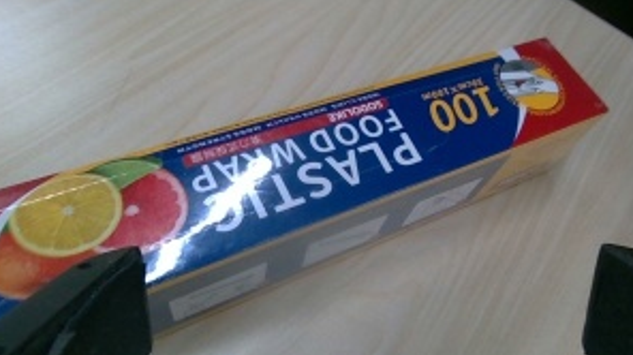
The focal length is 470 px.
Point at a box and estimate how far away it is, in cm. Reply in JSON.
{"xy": [240, 204], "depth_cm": 15.5}
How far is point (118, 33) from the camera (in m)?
0.248
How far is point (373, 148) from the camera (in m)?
0.177
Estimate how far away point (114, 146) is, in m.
0.216
